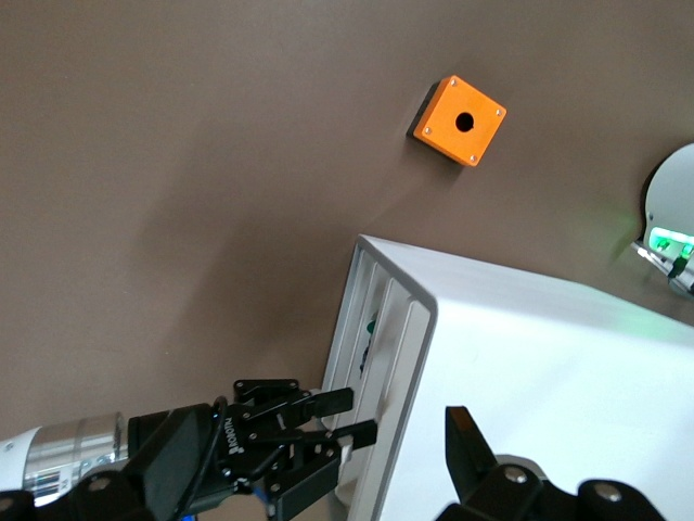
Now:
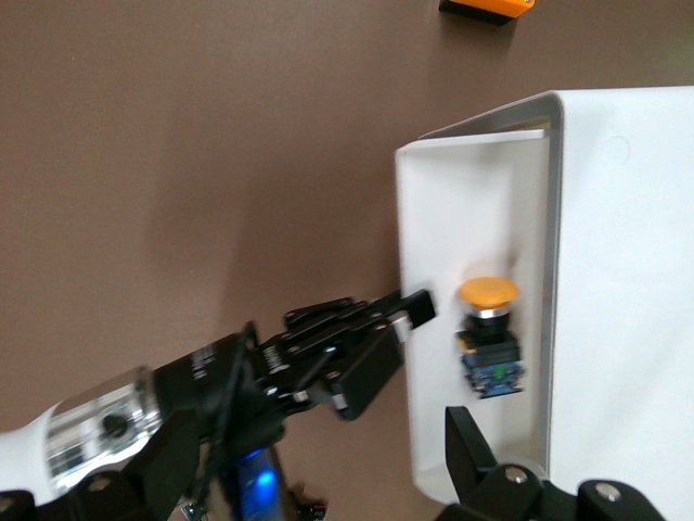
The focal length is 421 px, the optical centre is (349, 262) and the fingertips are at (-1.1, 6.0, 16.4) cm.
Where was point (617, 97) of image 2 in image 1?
[480, 311]
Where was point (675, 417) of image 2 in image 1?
out of view
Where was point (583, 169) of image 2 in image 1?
[442, 355]
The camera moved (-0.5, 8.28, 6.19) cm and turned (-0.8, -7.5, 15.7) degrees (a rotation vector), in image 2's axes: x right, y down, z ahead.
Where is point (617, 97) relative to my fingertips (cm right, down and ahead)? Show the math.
In image 1: (480, 311)
Lens distortion: small
Without the rotation = (480, 311) rotated by (0.8, 7.5, -15.7) degrees = (551, 261)
Disparity in y = 261 - 97 = 164 px
Pixels from centre = 261 - 262 = -1 px
Depth = (focal length × move down - pixels from centre × move ahead) / disparity = (421 × 8.28 - (-1) × 6.19) / 164 = (3485.88 - (-6.19)) / 164 = 3492.07 / 164 = 21.3 cm
Right of the camera ≈ 13.7 cm
Down from the camera ≈ -8.5 cm
From the fingertips = (right, down, depth) - fingertips = (13.7, -8.5, 21.3) - (-1.1, 6.0, 16.4) = (14.8, -14.5, 4.9) cm
Would closing now pinch that exact spot? no
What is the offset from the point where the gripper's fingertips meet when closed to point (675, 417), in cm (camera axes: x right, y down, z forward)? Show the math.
In image 1: out of view, so can't triangulate
Depth ≈ 25.5 cm
Right of the camera ≈ 20.0 cm
Down from the camera ≈ 9.5 cm
From the fingertips = (right, down, depth) - fingertips = (20.0, 9.5, 25.5) - (-1.1, 6.0, 16.4) = (21.1, 3.5, 9.1) cm
Would closing now pinch that exact spot? no
